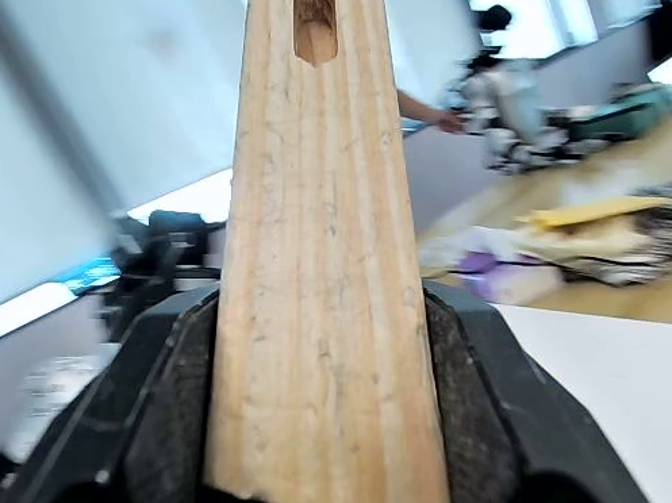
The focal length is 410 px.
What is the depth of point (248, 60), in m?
0.098
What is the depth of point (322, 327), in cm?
7.4
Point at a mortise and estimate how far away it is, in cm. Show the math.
Location: (315, 41)
Opposite edges: (294, 22), (336, 22)
Size in the image = 336 - 294 = 42 px
Real size ≈ 1.1 cm
Depth = focal length · real size / size in the image = 410 · 1.1 / 42 = 10.7 cm
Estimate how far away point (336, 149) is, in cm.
9.0
